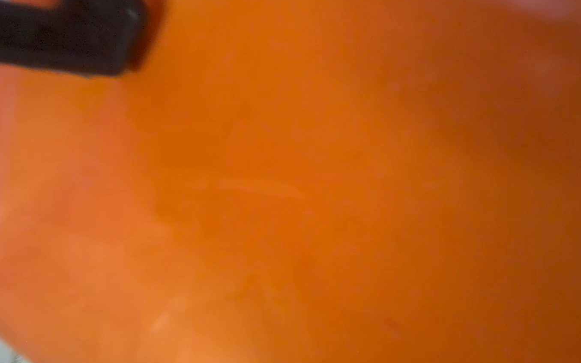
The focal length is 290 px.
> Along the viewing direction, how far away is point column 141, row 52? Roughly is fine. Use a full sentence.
From where the picture was taken, point column 141, row 52 is about 6 centimeters away.
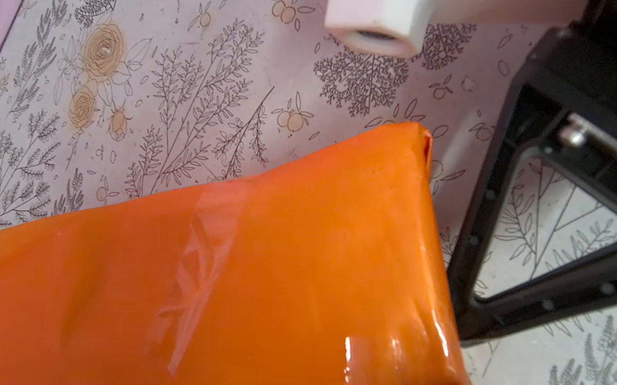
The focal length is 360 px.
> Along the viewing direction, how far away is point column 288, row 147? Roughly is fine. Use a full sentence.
From where the picture was taken, point column 288, row 147 is about 20 centimeters away.
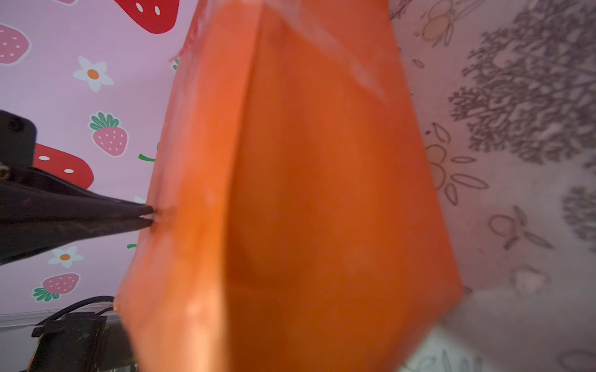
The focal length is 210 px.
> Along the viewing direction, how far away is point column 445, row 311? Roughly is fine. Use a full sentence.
From where the picture was taken, point column 445, row 311 is about 7 centimeters away.
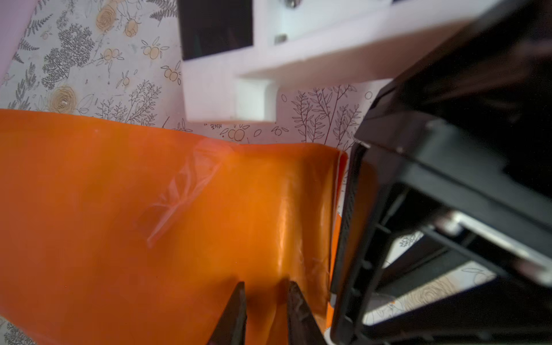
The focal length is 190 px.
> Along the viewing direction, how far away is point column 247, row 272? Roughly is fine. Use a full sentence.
From where the picture was taken, point column 247, row 272 is about 9 centimeters away.
